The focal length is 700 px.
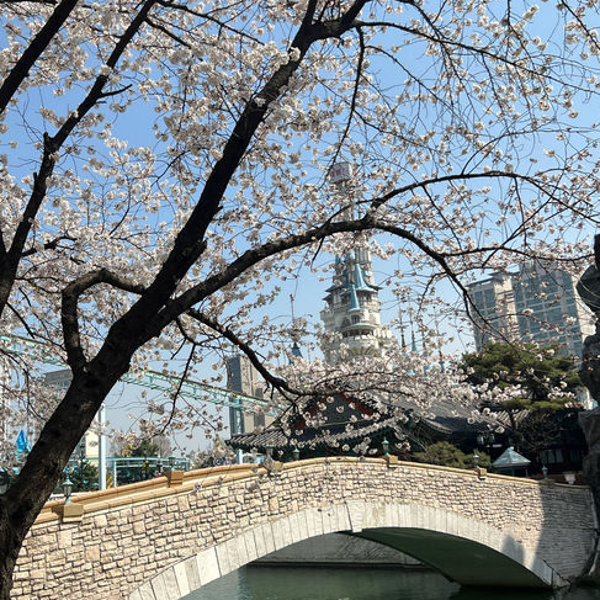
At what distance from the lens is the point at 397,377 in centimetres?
819

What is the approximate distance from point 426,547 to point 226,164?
16.7 m

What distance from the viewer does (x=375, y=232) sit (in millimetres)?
7278

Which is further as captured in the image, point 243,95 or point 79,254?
point 79,254

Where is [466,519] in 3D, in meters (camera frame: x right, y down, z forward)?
(3.89, 5.15, 16.62)

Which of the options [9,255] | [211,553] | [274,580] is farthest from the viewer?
[274,580]

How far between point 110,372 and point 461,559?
1771 centimetres

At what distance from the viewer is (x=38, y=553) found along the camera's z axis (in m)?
8.24

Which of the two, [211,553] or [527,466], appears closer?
[211,553]

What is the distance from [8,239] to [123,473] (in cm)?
2624

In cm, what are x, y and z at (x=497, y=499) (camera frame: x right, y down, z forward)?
(500, 507, 1803)

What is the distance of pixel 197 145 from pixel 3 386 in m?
6.11

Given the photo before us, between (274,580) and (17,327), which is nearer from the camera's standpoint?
(17,327)

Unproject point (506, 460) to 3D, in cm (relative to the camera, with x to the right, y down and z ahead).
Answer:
(661, 513, 2271)

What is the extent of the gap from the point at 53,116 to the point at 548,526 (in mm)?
18537

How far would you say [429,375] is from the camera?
12.0 m

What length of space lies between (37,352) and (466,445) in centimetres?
1942

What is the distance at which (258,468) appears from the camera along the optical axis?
1158cm

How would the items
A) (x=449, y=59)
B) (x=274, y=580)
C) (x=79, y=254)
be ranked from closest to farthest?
(x=449, y=59) < (x=79, y=254) < (x=274, y=580)

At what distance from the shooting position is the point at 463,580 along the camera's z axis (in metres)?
21.1

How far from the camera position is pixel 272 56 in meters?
4.78

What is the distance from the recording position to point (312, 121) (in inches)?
231

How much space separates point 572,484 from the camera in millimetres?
21687
